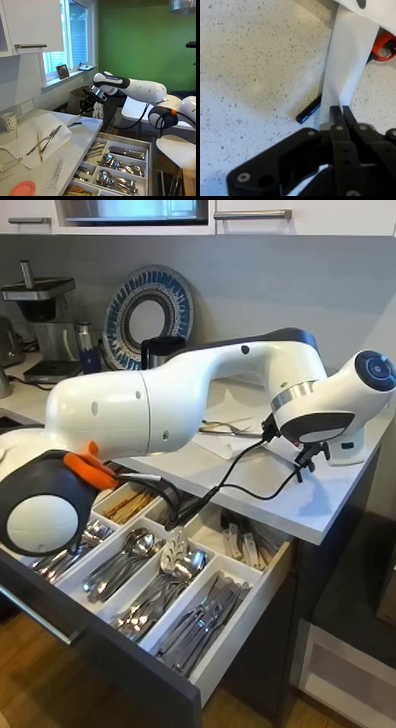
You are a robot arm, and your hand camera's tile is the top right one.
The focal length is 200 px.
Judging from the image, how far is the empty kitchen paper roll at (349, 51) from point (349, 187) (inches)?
6.7 in
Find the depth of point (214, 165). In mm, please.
186 mm
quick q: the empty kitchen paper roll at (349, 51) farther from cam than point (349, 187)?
yes
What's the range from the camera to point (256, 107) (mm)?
211 mm
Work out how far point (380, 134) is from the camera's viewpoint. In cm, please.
12.7 cm
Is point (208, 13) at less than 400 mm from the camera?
yes
